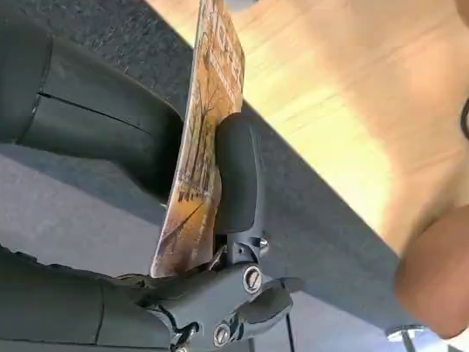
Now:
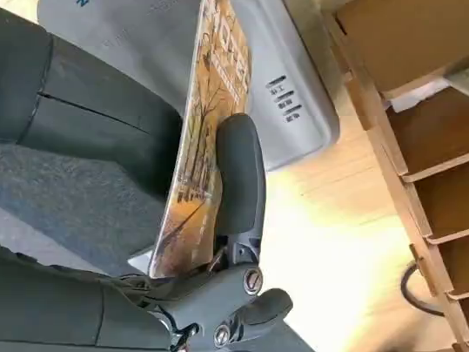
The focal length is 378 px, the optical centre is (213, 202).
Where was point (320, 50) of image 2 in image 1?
out of view
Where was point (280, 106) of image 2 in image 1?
out of view
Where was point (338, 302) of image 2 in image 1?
[390, 155]
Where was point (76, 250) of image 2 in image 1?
[107, 199]
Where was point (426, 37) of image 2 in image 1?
out of view
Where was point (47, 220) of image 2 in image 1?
[74, 173]
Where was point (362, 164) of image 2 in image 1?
out of view
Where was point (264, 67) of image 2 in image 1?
out of view
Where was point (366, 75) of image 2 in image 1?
out of view
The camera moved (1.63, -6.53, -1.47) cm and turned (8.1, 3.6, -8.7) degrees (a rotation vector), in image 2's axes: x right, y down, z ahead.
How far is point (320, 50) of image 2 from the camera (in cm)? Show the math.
Same point in image 1: out of view, so can't triangulate
Depth by eye ~ 17.6 cm
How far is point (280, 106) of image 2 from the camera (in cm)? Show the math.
Same point in image 1: out of view, so can't triangulate
Depth by eye ~ 16.3 cm
